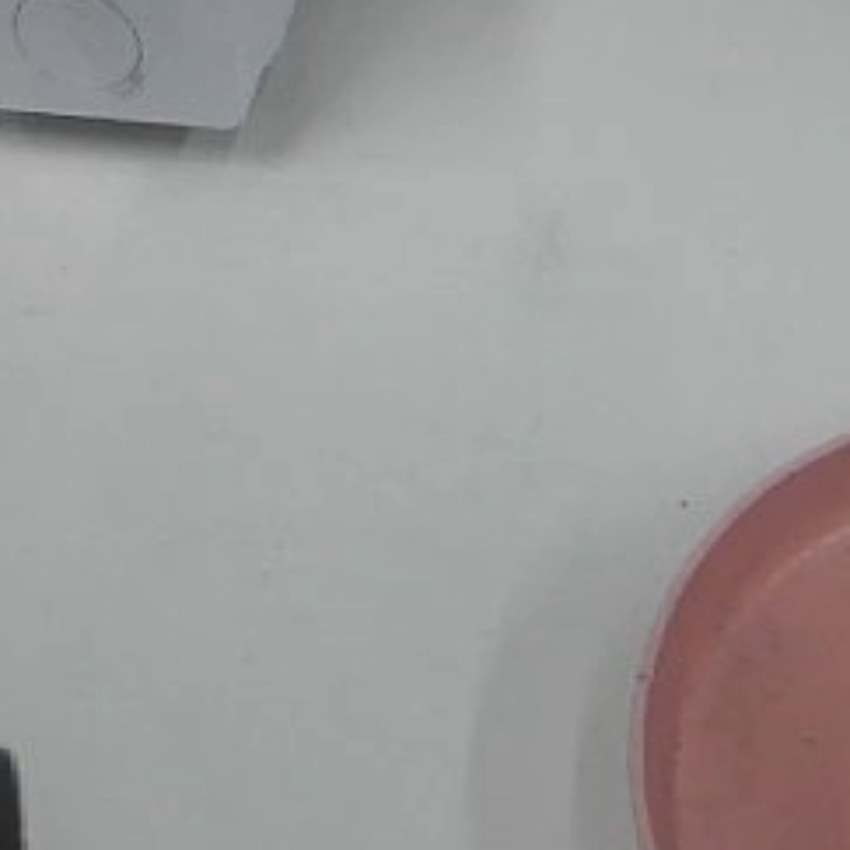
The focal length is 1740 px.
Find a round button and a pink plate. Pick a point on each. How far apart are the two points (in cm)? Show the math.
Round button: pixel (71, 33), depth ≈ 48.4 cm
Pink plate: pixel (834, 662), depth ≈ 40.2 cm
Gap across the image ≈ 25.5 cm
Depth gap = 48.4 - 40.2 = 8.2 cm
Total distance = sqrt(gap across the image^2 + depth gap^2) = sqrt(25.5^2 + 8.2^2) = 26.8 cm
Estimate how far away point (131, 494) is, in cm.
43.6
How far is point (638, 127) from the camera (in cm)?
53.5
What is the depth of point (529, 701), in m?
0.400
